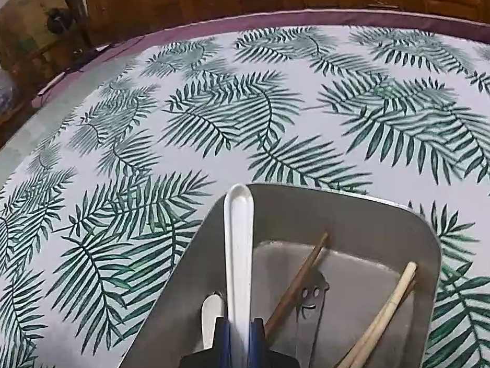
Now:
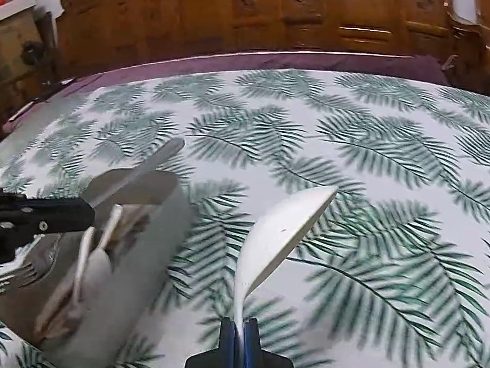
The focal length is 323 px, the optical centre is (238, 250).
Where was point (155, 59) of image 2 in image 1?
[205, 18]
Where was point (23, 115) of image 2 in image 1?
[54, 88]
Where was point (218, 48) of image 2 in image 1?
[279, 4]
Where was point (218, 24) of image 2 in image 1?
out of view
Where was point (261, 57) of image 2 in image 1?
[335, 15]
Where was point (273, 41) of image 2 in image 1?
out of view
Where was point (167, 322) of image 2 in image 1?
out of view
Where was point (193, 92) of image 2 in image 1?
[296, 49]
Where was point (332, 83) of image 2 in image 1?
[476, 57]
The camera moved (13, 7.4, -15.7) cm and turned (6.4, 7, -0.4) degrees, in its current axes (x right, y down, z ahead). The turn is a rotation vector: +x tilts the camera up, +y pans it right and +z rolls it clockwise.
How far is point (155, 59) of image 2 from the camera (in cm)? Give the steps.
In image 1: (205, 18)
Lens distortion: too large to triangulate
Depth by eye: about 135.4 cm
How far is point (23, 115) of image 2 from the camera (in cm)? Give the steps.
In image 1: (54, 88)
Lens distortion: too large to triangulate
Depth by eye: about 126.5 cm
